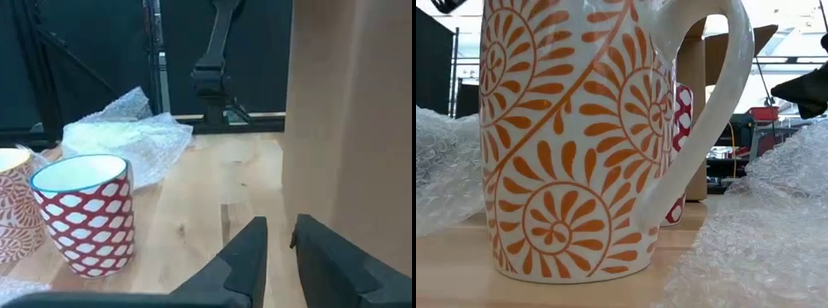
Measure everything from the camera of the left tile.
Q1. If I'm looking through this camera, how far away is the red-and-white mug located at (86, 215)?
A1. 10.8 inches

